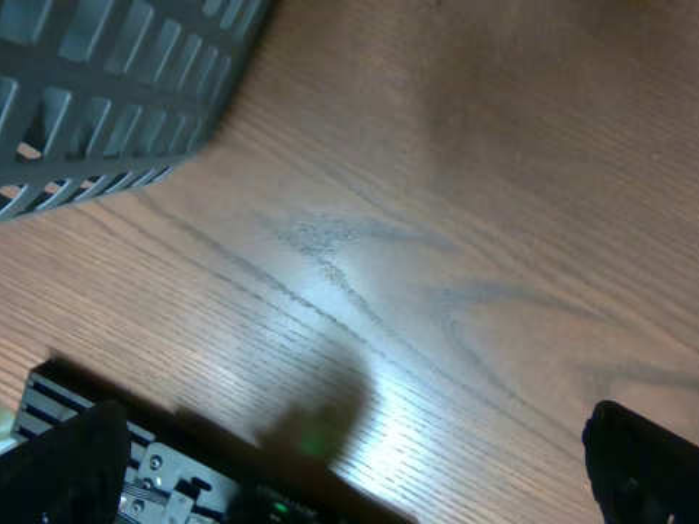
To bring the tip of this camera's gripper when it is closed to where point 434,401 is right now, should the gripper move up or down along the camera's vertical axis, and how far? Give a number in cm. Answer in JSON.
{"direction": "down", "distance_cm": 6.1}

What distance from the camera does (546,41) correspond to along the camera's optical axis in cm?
27.6

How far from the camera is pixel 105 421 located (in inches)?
3.52

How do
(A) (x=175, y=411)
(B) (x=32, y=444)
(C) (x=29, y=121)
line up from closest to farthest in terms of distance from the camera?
(B) (x=32, y=444), (C) (x=29, y=121), (A) (x=175, y=411)

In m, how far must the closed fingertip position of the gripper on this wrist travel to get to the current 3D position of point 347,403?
0.245

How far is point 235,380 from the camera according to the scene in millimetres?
339

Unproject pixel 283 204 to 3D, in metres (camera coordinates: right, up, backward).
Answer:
(-0.044, 0.038, -0.313)

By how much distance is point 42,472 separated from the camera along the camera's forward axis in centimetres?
7.3

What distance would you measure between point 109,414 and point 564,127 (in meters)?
0.282

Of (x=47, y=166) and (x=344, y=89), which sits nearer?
(x=47, y=166)

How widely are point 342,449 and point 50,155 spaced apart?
26.2cm

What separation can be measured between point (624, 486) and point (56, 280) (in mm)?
373

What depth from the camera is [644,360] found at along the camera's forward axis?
0.982 ft

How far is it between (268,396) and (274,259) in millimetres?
100

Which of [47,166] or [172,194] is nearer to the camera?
[47,166]

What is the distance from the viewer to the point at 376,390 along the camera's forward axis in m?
0.326

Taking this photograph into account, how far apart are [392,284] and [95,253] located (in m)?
0.212

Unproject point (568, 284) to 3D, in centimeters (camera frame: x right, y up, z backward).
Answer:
(13.9, -1.4, -29.8)

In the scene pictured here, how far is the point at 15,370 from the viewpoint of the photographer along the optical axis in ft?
1.184

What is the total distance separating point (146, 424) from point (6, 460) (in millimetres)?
297

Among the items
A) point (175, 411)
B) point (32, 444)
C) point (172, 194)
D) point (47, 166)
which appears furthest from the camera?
point (175, 411)

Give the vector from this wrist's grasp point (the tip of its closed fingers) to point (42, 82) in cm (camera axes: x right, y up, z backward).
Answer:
(-9.3, 8.9, -4.8)

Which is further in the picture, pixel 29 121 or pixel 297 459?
pixel 297 459

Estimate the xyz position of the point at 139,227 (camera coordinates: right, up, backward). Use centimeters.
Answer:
(-14.6, 2.4, -32.9)

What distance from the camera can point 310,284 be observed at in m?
0.320

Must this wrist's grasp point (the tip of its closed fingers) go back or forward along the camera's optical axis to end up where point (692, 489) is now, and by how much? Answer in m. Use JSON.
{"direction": "back", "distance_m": 0.031}

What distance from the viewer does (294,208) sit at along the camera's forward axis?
1.025 ft
